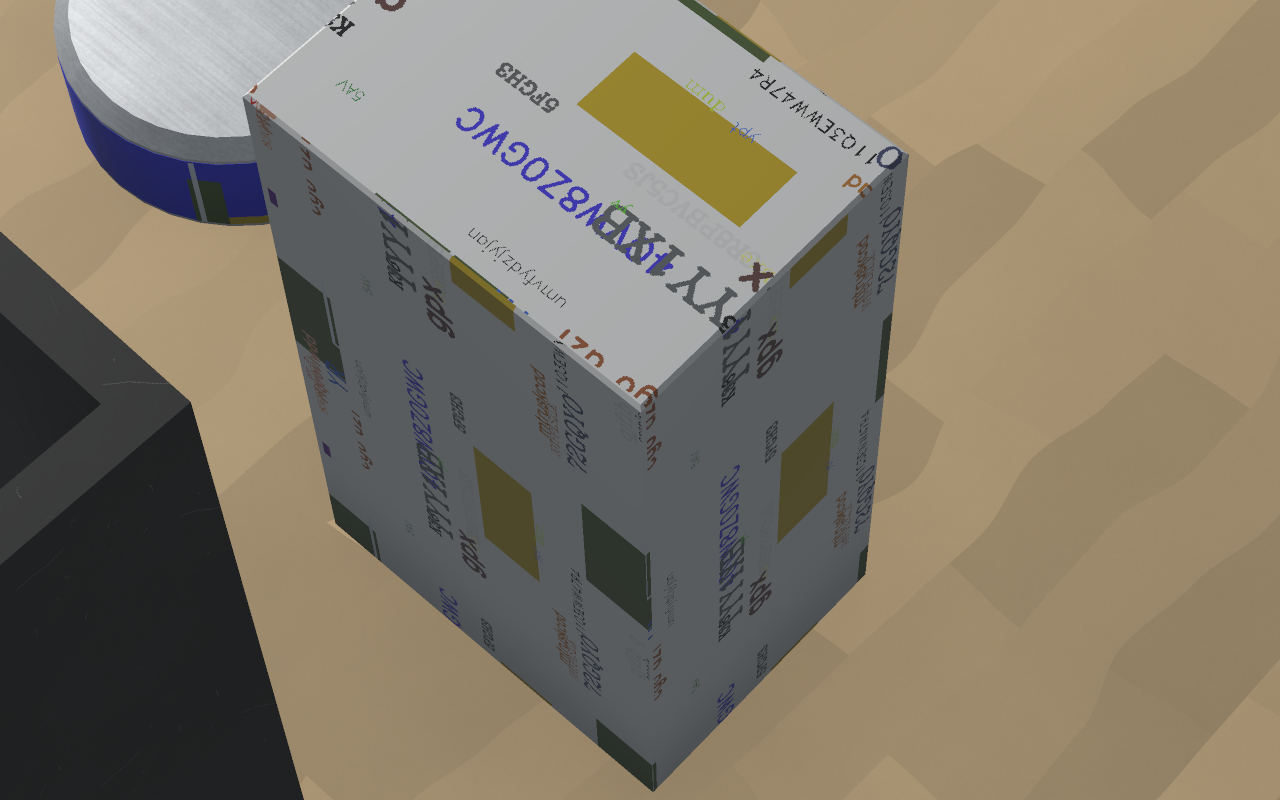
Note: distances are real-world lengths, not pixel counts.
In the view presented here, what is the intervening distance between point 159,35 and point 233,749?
0.732 ft

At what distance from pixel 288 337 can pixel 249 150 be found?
45mm

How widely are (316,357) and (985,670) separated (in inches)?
6.43

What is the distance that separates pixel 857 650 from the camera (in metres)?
0.693

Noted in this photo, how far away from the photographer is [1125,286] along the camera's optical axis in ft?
2.416

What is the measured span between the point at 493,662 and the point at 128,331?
0.394 ft

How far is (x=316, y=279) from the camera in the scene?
60.3 cm

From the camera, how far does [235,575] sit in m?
0.523

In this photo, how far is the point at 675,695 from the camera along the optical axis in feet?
2.119

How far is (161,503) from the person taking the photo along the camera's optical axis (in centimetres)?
48.7

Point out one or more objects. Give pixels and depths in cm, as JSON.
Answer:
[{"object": "box", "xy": [589, 337], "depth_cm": 53.8}]

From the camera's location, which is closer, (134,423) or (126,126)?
(134,423)

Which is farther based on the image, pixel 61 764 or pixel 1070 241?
pixel 1070 241

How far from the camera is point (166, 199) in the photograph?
73.9 centimetres

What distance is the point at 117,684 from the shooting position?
1.689 ft

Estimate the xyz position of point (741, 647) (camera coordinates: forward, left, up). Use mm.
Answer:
(661, -21, -51)

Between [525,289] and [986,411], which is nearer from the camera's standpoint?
[525,289]

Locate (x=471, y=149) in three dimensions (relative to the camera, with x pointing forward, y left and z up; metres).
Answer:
(0.557, 0.029, 0.044)
